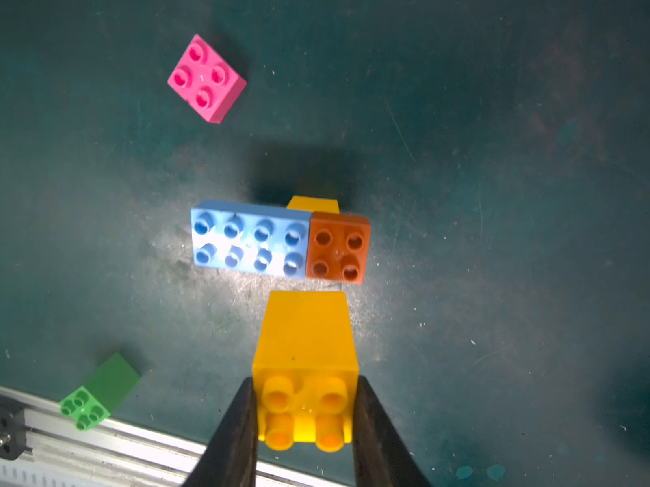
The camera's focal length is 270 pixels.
[request] Does the long blue brick near 249,238 fail to be nearer the camera than the yellow lego brick near 305,357?
[reply] yes
[request] If the only one of the orange brick near 339,251 and the yellow lego brick near 305,357 left unmoved is the one nearest the lens, is the orange brick near 339,251 left unmoved?
[reply] no
